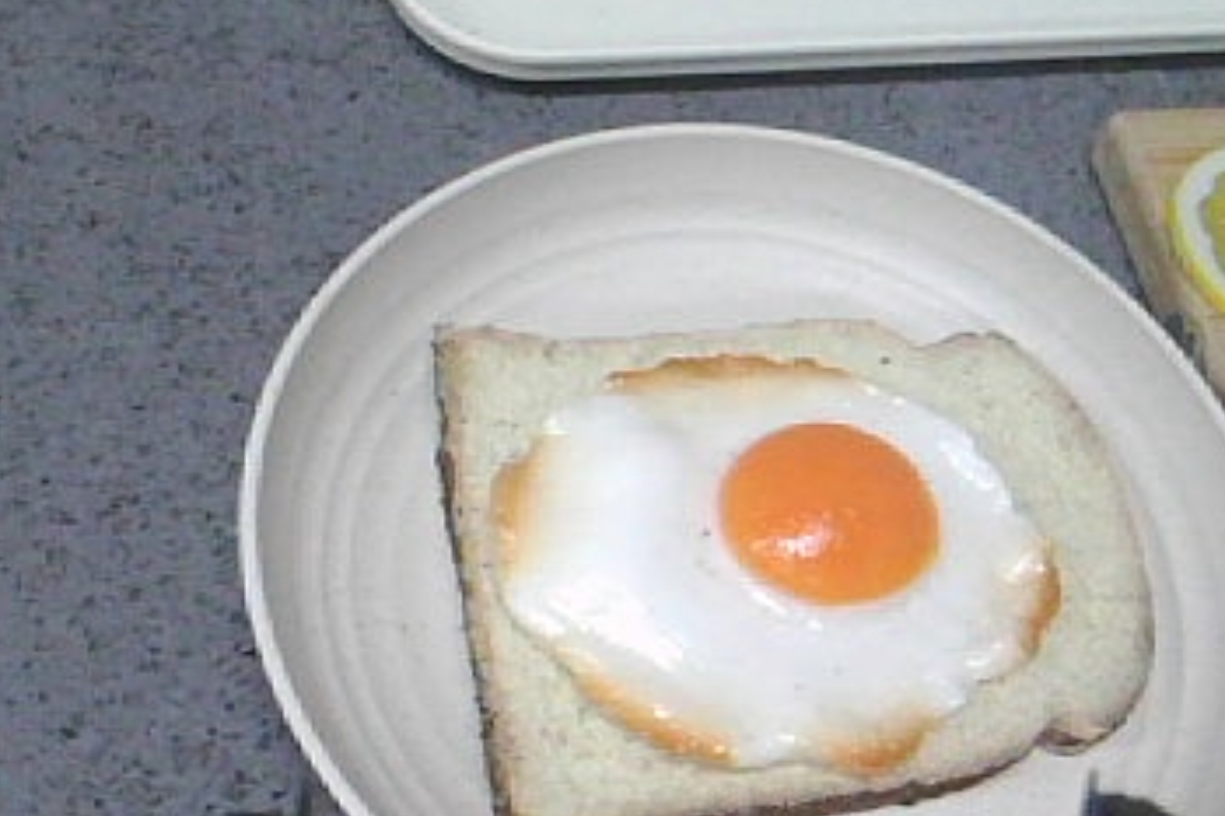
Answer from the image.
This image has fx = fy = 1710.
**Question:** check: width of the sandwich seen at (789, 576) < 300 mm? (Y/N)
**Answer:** Y.

